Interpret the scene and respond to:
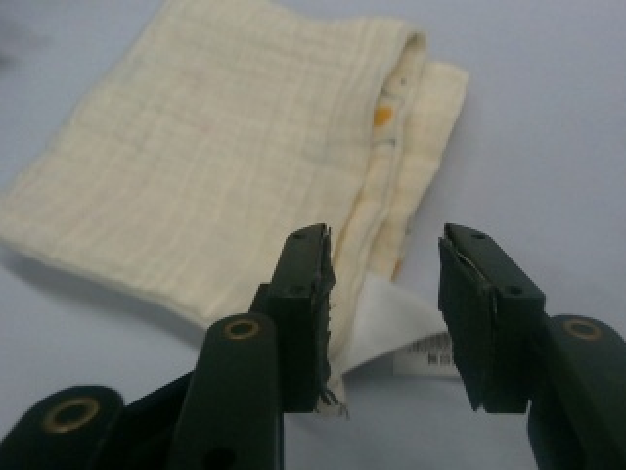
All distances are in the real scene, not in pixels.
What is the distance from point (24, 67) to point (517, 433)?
291mm

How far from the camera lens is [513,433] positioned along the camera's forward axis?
12.5 cm

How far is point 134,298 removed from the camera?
170mm

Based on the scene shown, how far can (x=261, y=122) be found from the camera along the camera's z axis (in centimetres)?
19.0

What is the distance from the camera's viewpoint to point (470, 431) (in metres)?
0.128

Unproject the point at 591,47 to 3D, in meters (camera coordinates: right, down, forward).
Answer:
(0.130, -0.087, 0.186)

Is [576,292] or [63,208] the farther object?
[63,208]

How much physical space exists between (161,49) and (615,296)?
223mm

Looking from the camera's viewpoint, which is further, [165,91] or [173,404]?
[165,91]

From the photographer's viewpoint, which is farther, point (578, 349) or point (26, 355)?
point (26, 355)

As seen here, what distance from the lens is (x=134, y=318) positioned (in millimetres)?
167

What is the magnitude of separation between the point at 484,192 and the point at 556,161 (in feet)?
0.110

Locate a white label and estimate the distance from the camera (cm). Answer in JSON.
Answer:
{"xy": [390, 331], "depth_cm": 12.5}

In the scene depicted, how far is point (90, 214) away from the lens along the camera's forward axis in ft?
0.576

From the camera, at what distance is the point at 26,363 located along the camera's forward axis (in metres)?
0.166

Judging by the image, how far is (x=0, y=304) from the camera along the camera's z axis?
0.585 feet

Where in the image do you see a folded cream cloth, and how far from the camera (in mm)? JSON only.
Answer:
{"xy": [210, 147], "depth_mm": 187}

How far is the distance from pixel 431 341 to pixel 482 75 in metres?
0.128

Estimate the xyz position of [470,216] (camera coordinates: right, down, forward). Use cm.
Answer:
(6.1, -0.7, 15.9)
